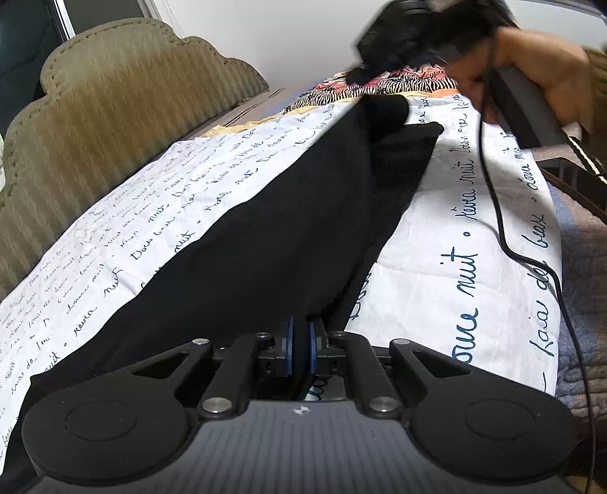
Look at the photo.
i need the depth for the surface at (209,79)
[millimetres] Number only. 1355
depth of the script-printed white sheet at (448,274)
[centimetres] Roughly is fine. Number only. 15
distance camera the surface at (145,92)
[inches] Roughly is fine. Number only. 40
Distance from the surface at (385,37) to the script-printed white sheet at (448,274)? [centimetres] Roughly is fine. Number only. 18
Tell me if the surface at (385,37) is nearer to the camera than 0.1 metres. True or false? False
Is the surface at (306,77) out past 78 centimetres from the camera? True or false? True
